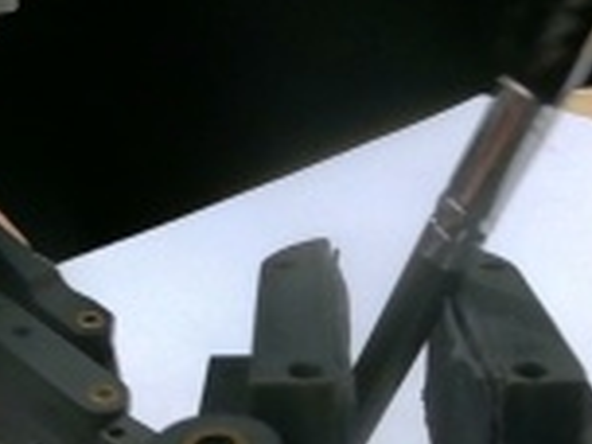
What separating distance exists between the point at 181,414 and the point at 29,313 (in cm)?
18.2

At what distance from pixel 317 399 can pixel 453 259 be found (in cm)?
2.4

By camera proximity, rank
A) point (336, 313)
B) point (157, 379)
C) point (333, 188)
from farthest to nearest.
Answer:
point (333, 188) > point (157, 379) > point (336, 313)

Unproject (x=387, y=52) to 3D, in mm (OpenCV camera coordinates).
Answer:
(135, -248, 1256)

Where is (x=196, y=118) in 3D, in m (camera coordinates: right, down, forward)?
(-0.132, -0.136, 1.138)

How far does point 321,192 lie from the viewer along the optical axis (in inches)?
20.31

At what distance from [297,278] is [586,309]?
0.941ft

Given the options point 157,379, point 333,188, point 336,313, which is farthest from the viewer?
point 333,188

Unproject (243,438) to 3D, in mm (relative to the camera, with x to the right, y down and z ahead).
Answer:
(-4, 18, 70)

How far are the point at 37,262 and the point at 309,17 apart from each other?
104.3 centimetres

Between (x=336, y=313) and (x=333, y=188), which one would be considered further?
(x=333, y=188)

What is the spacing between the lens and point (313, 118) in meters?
1.231

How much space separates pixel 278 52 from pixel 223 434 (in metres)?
1.128

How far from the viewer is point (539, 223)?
1.400ft

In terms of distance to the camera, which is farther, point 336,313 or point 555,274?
point 555,274

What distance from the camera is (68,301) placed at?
175 mm

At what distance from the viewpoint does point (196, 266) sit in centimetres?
45.8

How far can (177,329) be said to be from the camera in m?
0.403

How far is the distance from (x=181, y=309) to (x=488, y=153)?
348 millimetres

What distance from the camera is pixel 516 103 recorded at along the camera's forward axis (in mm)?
82

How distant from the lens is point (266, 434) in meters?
0.071

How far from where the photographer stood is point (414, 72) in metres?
1.291

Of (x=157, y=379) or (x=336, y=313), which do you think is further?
(x=157, y=379)
